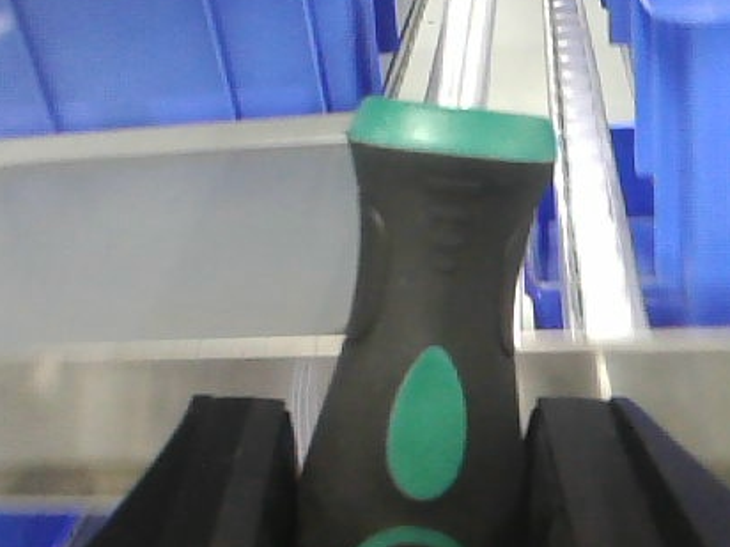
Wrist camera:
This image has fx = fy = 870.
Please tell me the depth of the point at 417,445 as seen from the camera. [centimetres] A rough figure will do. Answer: roughly 10 cm
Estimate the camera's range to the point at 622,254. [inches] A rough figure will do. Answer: roughly 18 in
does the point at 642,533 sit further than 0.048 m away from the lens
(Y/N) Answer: Y
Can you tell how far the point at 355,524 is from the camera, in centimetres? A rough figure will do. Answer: roughly 10 cm
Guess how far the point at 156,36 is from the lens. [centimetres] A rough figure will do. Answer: roughly 61 cm
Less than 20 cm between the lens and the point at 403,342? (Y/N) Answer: Y
